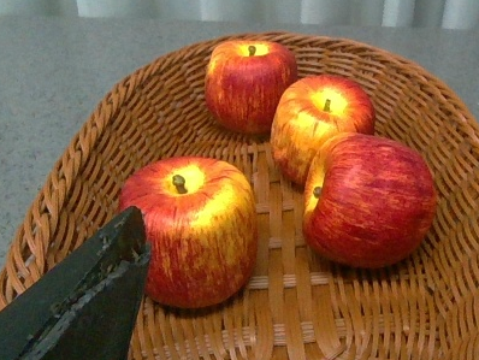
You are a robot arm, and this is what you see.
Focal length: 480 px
Q1. how far ahead along the gripper direction is the apple basket at (461,317)
A1. 0.067m

Q2. From the wrist camera, does the apple basket at (461,317) show up left or right of the gripper?
A2. Right

